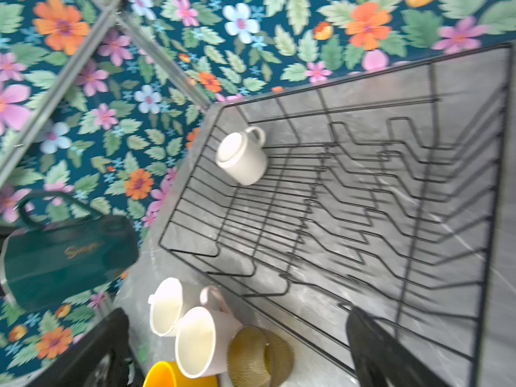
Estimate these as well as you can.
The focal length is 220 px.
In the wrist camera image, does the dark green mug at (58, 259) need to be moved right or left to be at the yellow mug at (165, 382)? right
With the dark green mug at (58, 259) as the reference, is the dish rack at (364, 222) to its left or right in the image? right
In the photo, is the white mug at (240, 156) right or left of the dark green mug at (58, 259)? right
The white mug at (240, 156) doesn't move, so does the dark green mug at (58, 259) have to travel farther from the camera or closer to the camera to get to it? farther
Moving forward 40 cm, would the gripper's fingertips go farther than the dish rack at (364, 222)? yes
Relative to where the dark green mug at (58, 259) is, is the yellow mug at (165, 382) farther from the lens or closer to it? farther
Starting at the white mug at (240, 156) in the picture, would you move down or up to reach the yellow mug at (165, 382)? down
